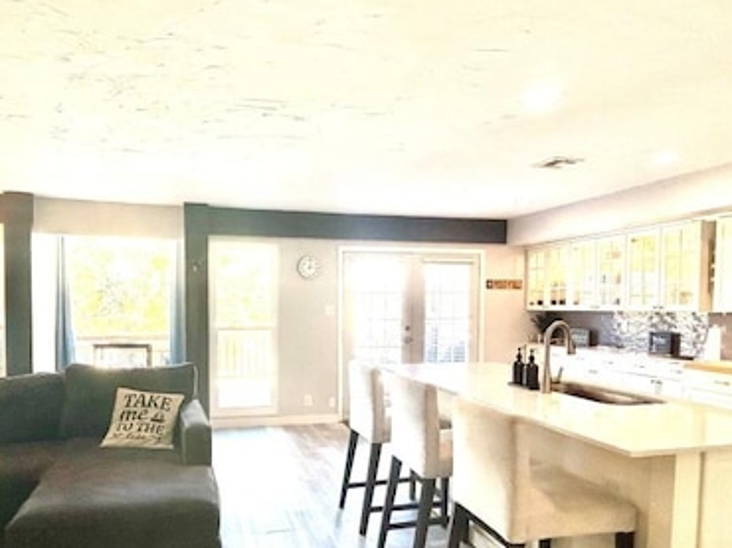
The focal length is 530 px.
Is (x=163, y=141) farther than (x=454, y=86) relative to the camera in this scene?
Yes

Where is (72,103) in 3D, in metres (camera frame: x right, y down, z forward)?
(-1.52, -0.86, 2.68)

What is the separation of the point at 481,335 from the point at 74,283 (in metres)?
4.64

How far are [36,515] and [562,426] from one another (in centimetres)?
212

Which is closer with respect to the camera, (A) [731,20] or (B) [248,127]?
(A) [731,20]

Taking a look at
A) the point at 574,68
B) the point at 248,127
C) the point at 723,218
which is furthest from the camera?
the point at 723,218

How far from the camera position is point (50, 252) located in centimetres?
523

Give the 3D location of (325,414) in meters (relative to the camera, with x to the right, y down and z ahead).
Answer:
(-0.48, 1.61, 5.82)

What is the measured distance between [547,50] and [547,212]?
154 inches

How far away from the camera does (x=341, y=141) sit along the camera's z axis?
11.2 feet

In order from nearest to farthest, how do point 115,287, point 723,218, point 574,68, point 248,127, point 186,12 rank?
point 186,12 < point 574,68 < point 248,127 < point 723,218 < point 115,287

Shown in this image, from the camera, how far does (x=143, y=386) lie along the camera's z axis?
10.7 feet

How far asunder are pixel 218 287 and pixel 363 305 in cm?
164

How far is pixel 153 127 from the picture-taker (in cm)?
305

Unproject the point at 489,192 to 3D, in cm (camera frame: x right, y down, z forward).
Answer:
(108, -70, 501)

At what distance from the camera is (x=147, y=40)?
2.06 meters

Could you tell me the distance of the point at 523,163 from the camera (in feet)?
13.1

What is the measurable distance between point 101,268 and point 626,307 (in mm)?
5218

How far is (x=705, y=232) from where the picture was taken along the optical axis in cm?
451

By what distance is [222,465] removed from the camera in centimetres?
414

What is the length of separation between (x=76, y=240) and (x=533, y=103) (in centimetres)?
467

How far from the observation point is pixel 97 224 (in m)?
5.15
